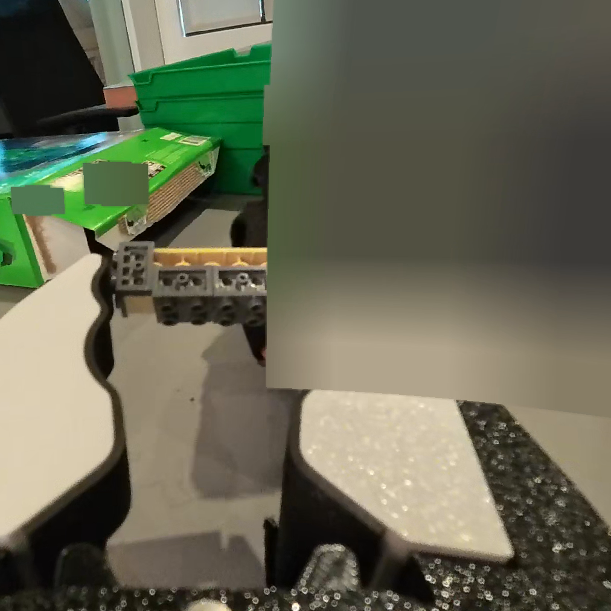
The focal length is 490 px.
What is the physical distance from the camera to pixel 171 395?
24.5 centimetres

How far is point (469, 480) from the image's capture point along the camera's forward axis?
7.7 centimetres

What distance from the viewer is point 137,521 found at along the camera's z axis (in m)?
0.18

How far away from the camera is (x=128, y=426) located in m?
0.23

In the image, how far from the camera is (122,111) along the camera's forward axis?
30.19 inches

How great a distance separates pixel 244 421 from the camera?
0.757ft

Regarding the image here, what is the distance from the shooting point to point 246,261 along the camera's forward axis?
0.455ft
